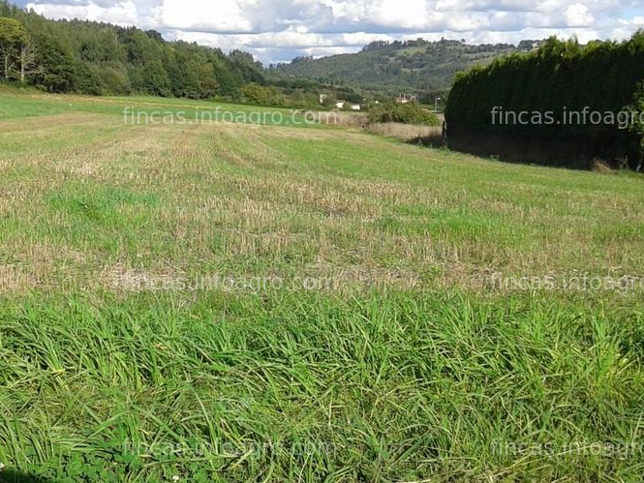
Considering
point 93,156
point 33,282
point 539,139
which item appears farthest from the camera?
point 539,139

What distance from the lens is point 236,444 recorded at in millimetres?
4441

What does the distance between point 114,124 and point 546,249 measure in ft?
142

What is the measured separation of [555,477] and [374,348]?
4.50 feet

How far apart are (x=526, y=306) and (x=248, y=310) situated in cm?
243

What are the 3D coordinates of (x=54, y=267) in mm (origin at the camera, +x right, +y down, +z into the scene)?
(-3166, 304, 9644)

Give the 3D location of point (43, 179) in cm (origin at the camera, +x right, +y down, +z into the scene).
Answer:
(-640, -144, 1875)

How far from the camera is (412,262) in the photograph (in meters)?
11.6

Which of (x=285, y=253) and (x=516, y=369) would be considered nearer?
(x=516, y=369)

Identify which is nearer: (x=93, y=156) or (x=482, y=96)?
(x=93, y=156)

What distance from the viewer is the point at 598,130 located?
38075mm

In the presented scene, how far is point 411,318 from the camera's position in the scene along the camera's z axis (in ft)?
20.7

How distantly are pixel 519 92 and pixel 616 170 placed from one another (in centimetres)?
1218

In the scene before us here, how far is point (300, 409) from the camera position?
16.3ft

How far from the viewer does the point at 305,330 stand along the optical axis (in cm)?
589

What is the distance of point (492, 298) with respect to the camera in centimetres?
874

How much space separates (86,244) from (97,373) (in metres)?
6.43

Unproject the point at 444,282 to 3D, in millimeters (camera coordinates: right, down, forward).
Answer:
(1443, 493, 10163)

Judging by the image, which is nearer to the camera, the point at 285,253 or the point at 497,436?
the point at 497,436

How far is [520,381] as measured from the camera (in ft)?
18.2

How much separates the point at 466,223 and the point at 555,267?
3.15 meters

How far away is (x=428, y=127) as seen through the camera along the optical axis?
6510cm

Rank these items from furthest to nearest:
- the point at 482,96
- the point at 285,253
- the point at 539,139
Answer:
1. the point at 482,96
2. the point at 539,139
3. the point at 285,253
